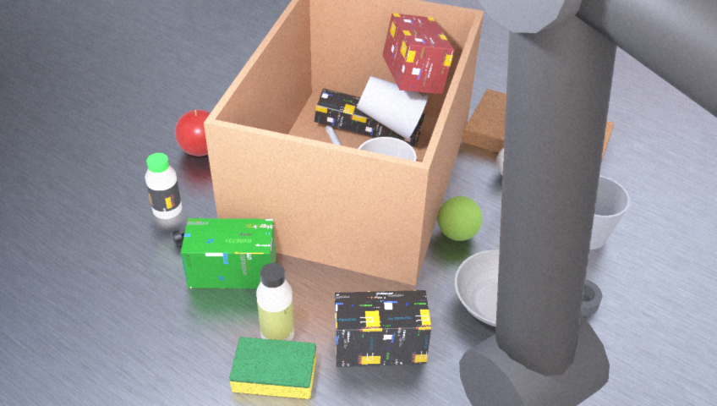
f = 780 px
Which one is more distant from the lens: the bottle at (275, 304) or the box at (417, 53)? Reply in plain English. That would be the box.
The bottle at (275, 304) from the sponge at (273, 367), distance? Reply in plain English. Straight line: 7.9 centimeters.
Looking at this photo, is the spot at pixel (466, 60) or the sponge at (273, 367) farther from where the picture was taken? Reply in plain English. The spot at pixel (466, 60) is farther.
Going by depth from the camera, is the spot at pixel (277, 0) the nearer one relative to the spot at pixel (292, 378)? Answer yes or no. No
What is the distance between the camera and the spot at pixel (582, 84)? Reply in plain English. It's 54.7 centimeters away.
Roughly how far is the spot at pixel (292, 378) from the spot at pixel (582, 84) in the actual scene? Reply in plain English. It's about 55.9 centimeters.
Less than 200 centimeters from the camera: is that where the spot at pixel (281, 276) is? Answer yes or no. Yes
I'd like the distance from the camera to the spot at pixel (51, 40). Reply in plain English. It's roughly 154.5 centimeters from the lens.
